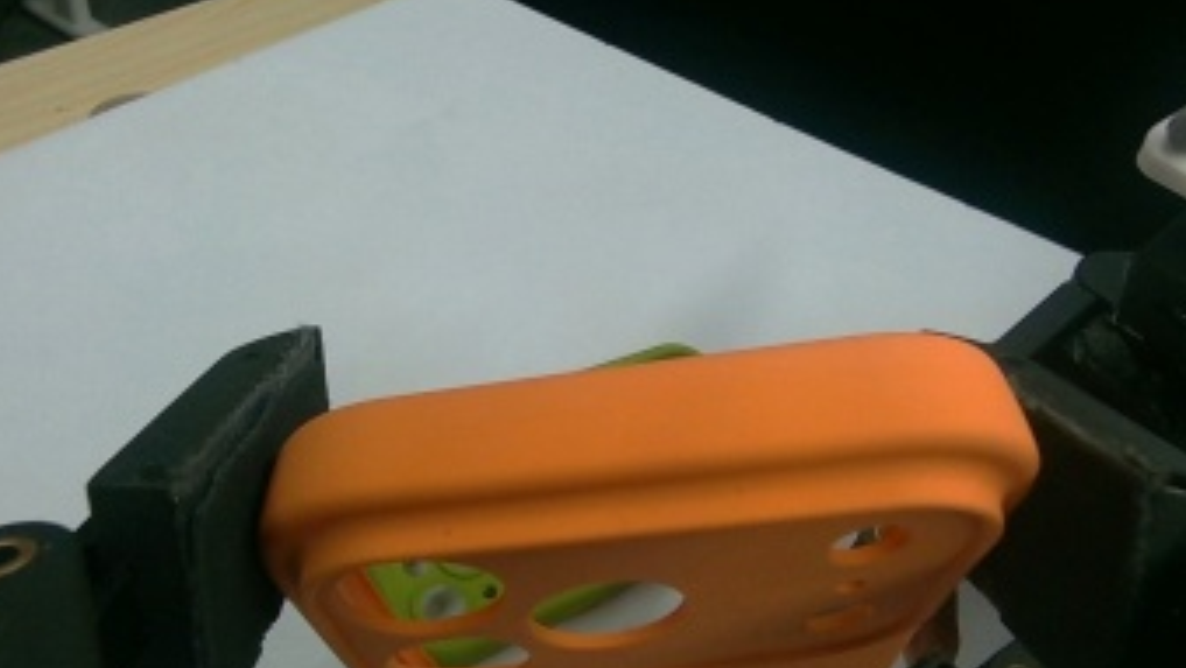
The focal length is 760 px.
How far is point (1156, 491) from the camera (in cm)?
6.4
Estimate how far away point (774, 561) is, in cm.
7.2
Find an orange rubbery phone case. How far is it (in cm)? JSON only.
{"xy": [778, 487], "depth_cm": 6.6}
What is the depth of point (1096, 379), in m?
0.143
